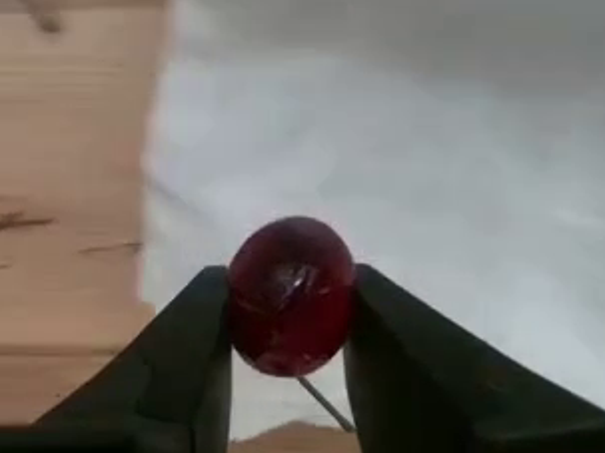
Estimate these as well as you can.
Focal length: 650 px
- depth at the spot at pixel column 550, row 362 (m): 0.157
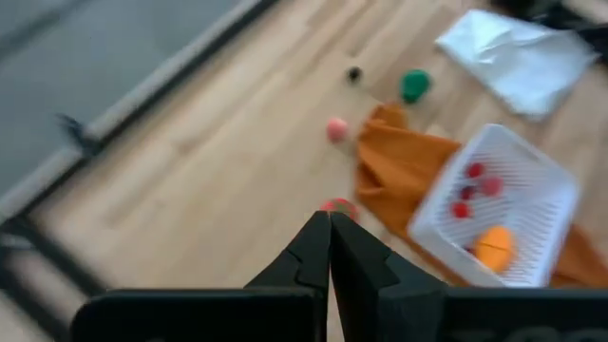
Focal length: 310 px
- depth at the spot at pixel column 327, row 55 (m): 0.549
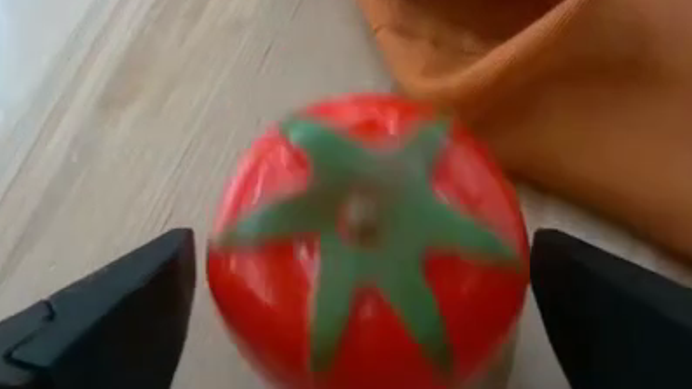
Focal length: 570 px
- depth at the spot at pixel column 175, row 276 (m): 0.092
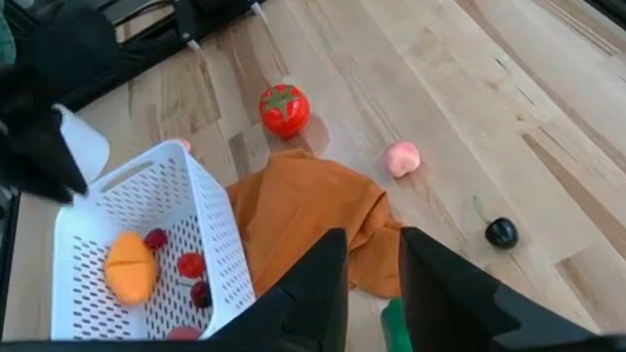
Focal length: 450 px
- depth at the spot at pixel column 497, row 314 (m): 0.063
